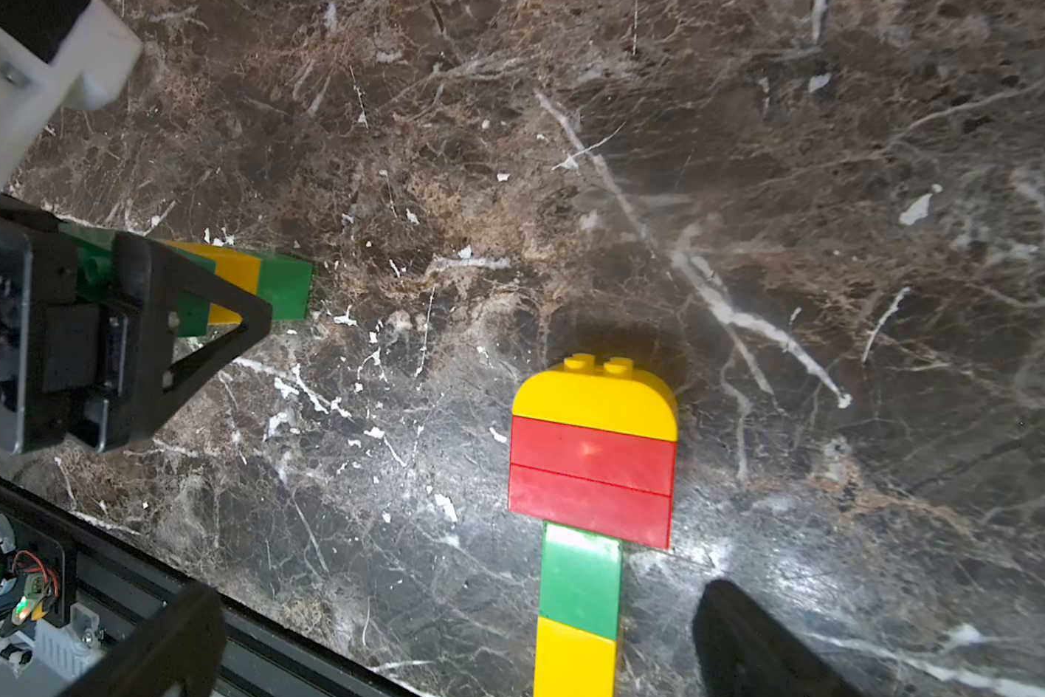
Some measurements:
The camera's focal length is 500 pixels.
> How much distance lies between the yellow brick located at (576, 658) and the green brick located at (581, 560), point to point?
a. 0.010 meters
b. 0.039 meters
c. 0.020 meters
b
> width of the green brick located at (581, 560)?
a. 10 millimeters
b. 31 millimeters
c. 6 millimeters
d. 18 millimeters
b
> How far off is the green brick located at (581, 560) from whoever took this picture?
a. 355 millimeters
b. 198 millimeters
b
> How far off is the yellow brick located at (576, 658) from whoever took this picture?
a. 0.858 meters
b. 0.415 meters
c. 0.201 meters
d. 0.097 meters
c
